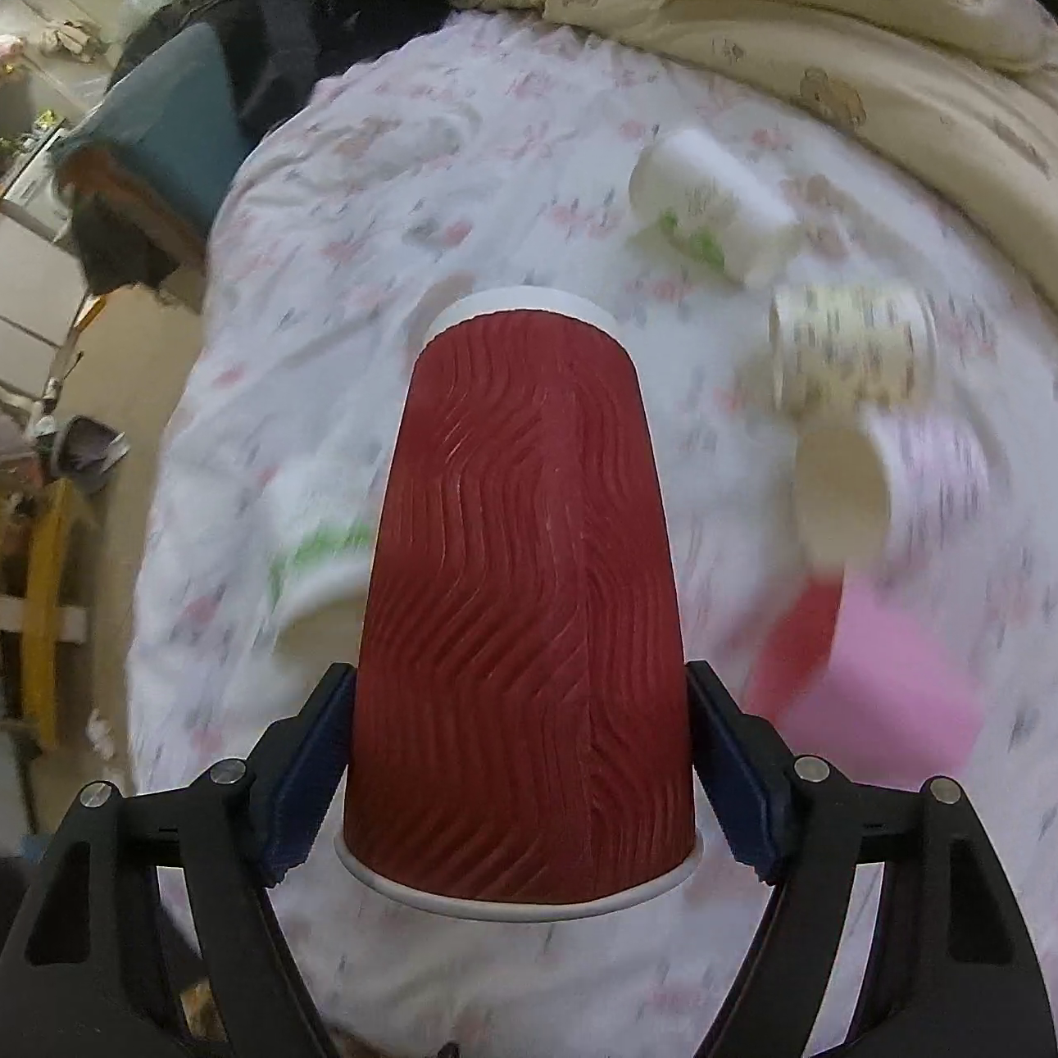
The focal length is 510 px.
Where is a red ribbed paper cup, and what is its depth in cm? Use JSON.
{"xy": [519, 774], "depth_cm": 7.7}
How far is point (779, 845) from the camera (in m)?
0.06
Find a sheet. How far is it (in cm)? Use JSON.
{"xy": [468, 161], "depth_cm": 30.1}
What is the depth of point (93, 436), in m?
1.05
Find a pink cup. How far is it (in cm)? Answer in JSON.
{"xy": [851, 678], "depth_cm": 13.0}
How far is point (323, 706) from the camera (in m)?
0.09
